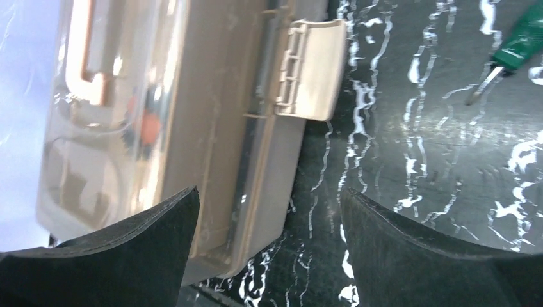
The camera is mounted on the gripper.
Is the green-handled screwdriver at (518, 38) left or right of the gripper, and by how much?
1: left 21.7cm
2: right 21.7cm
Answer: 2
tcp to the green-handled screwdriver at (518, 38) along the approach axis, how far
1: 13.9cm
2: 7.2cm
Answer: 1
